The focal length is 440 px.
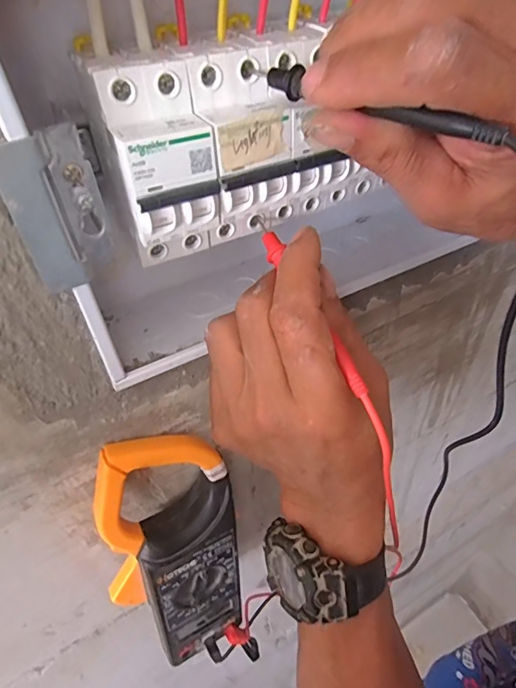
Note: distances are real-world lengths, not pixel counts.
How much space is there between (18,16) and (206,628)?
409mm

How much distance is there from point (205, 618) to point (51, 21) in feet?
1.29

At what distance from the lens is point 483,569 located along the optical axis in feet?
4.09

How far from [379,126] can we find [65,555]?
0.31m

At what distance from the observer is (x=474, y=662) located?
42.8 cm

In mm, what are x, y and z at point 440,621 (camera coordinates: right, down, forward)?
(581, 879, 1386)

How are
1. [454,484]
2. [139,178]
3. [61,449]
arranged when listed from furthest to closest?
1. [454,484]
2. [61,449]
3. [139,178]

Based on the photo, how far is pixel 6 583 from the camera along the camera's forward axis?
28.5 centimetres

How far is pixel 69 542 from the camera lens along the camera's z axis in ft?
0.95

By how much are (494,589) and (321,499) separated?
1294 mm

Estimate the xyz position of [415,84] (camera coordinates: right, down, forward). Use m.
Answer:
(0.049, -0.080, 0.135)

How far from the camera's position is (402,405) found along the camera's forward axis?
419 mm

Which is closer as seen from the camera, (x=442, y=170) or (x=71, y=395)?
(x=442, y=170)

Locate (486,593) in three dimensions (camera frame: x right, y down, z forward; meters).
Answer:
(0.661, 0.719, 1.257)

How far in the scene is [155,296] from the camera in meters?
0.29

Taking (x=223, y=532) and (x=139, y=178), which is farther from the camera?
(x=223, y=532)

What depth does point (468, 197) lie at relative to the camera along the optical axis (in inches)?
7.10

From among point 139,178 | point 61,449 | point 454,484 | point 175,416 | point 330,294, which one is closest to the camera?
point 139,178

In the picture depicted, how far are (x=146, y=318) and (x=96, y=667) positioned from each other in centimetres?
36.1

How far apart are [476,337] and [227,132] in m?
0.33

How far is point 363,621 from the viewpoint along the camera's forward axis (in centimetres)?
25.0

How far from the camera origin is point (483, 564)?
1.23m

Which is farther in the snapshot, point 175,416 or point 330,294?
point 175,416
